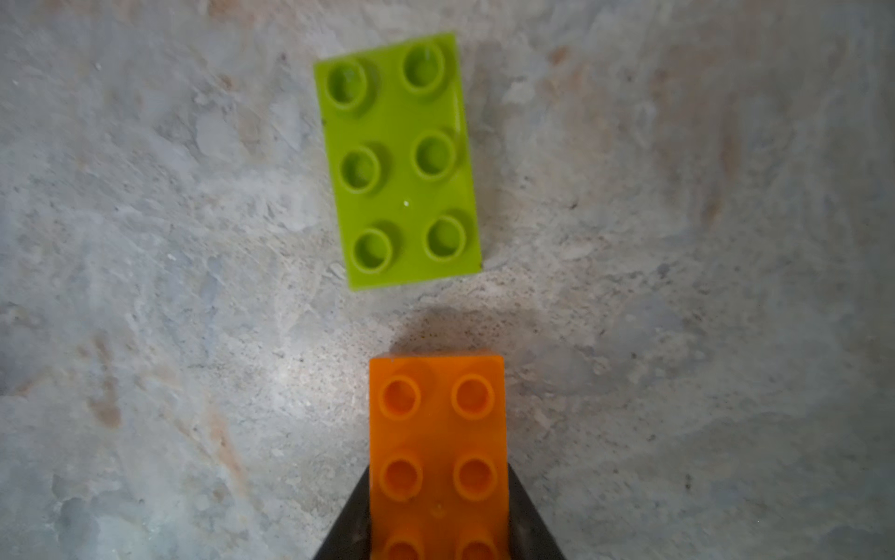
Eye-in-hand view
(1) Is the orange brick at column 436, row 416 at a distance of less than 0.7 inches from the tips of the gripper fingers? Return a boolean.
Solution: false
